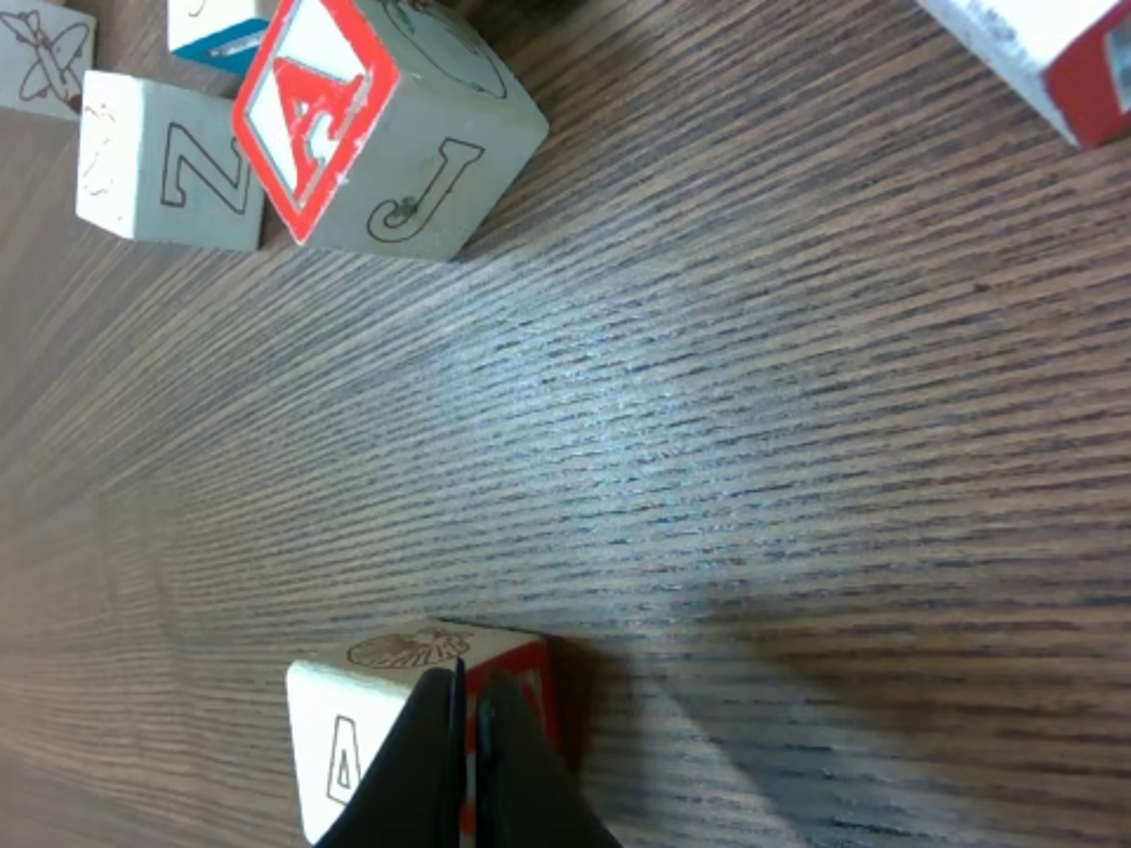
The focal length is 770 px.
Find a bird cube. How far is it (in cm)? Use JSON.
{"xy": [389, 121], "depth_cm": 9.7}
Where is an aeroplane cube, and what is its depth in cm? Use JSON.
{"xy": [170, 189], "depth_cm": 15.3}
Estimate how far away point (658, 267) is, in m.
0.104
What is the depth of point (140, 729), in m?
0.240
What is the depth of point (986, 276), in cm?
7.9
